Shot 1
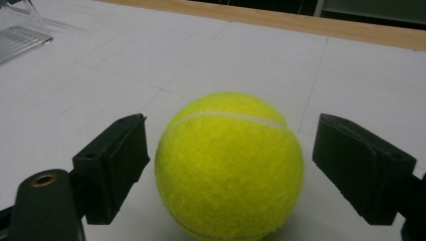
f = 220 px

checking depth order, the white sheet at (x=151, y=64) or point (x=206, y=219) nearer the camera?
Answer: Measured from the camera, the closer of the white sheet at (x=151, y=64) and point (x=206, y=219) is point (x=206, y=219).
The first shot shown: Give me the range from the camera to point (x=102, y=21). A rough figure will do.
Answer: Point (x=102, y=21) sits 312mm from the camera.
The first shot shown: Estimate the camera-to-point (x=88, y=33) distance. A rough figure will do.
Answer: Looking through the camera, point (x=88, y=33) is about 287mm away.
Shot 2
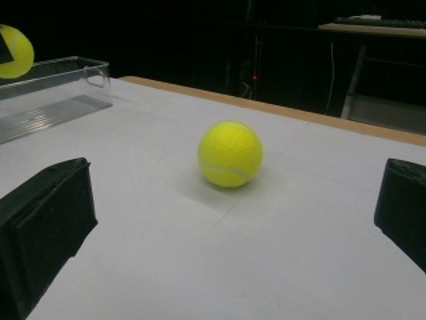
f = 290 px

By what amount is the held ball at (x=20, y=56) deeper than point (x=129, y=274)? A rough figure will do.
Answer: Depth-wise, the held ball at (x=20, y=56) exceeds point (x=129, y=274) by 162mm.
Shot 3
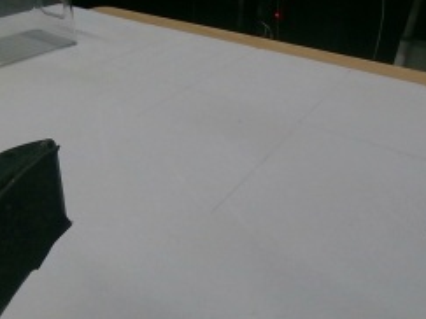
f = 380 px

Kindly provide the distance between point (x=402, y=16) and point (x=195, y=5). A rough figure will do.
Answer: Straight-line distance, point (x=402, y=16) to point (x=195, y=5): 823mm.
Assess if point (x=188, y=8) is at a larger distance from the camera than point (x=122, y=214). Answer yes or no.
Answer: Yes.
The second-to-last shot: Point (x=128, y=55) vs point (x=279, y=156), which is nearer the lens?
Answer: Comparing point (x=128, y=55) and point (x=279, y=156), the smaller distance from the camera belongs to point (x=279, y=156).
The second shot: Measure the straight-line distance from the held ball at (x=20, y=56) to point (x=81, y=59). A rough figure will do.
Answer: The actual distance between the held ball at (x=20, y=56) and point (x=81, y=59) is close to 151mm.
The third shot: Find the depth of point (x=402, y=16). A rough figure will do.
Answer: The depth of point (x=402, y=16) is 1470mm.
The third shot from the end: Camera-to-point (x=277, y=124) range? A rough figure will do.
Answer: Point (x=277, y=124) is at a depth of 70mm.
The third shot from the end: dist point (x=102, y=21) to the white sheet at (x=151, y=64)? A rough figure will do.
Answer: The straight-line distance between point (x=102, y=21) and the white sheet at (x=151, y=64) is 153mm.
